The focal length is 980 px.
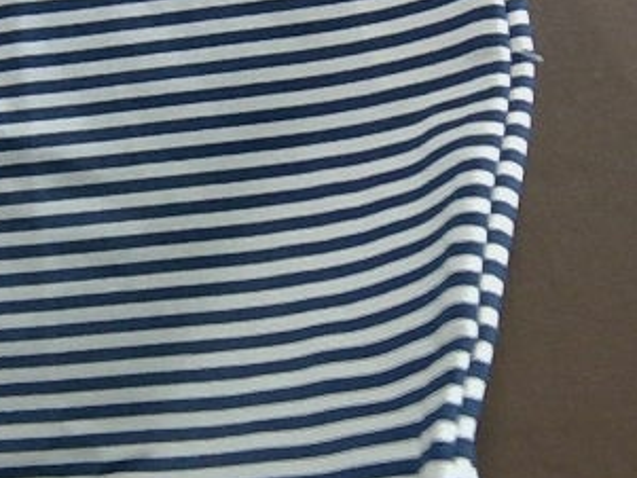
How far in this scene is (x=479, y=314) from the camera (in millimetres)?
201

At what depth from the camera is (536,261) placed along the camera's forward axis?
0.21 meters

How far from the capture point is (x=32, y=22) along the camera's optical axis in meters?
0.23

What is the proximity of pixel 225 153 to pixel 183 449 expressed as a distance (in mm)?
65

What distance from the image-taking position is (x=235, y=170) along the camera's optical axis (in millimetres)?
221

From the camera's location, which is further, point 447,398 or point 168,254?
point 168,254

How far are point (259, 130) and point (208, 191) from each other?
1.8cm

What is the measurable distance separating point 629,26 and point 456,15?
3.8cm

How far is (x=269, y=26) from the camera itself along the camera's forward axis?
0.22m

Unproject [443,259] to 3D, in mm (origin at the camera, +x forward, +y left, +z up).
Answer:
(206, -26, -4)

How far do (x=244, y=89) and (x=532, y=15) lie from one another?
2.64 inches

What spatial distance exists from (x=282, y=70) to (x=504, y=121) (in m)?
0.05

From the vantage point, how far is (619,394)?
21.3cm

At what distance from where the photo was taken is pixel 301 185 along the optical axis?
0.719 ft

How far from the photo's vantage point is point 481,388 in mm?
199

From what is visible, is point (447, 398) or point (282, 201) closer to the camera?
point (447, 398)

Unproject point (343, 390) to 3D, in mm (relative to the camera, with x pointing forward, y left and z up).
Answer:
(208, -5, -31)

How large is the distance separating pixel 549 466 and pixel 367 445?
0.139 ft

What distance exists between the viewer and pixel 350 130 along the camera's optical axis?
0.22 meters

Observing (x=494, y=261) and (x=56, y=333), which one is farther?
(x=56, y=333)

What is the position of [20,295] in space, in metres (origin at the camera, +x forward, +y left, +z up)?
(0.226, 0.068, -0.012)
